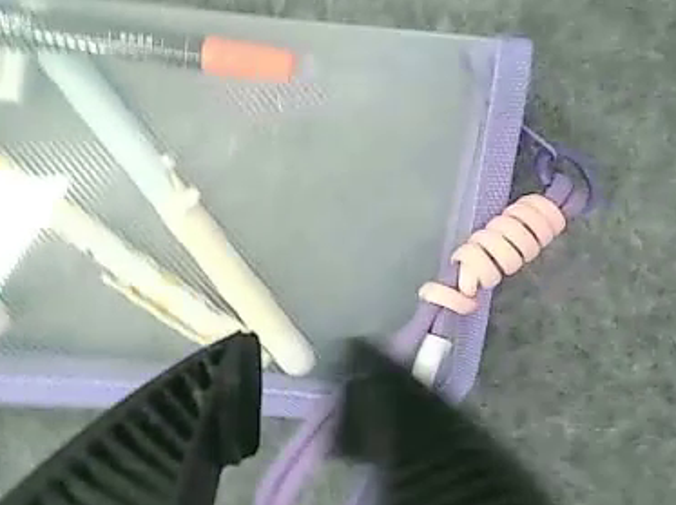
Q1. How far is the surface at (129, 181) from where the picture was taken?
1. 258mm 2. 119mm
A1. 1

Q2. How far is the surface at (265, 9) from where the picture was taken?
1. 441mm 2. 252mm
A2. 2

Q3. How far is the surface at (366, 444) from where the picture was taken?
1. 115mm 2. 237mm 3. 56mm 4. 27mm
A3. 1

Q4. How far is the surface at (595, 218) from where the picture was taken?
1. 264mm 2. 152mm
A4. 1

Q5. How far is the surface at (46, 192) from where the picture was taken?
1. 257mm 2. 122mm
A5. 1

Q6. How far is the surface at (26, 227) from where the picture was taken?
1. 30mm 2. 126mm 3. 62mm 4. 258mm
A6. 4

